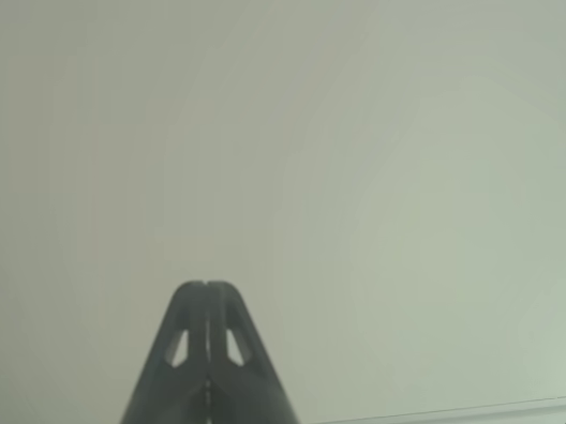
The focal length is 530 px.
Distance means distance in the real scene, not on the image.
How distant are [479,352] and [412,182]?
0.357 meters

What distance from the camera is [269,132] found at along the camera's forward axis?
25.08 inches

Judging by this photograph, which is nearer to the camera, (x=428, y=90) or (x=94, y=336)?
(x=428, y=90)

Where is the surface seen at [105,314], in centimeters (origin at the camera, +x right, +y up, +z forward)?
(-26.3, -15.3, 75.5)

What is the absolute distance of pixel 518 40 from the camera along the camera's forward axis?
62.1cm

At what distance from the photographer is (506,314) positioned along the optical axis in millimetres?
849

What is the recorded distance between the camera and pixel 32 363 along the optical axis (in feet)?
2.582

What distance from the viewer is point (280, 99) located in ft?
2.023

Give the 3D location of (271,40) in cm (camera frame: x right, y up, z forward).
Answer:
(-1.3, 18.6, 57.9)

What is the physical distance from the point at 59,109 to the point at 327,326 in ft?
1.648

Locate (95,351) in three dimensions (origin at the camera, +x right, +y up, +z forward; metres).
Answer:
(-0.293, -0.221, 0.794)

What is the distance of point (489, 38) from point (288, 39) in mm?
223

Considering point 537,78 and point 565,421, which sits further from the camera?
point 565,421

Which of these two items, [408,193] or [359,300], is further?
[359,300]

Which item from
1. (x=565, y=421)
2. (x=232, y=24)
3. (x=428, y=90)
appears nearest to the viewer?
(x=232, y=24)

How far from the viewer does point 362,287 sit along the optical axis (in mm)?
791

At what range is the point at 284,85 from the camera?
60.9 cm

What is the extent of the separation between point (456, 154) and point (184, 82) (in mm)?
347

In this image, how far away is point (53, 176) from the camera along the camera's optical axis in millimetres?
624

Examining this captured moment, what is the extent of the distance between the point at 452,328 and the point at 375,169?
322mm

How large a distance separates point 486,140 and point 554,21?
0.148m

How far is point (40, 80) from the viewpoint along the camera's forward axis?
0.559 metres

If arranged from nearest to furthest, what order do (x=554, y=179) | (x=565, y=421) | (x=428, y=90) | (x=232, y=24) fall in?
(x=232, y=24) < (x=428, y=90) < (x=554, y=179) < (x=565, y=421)
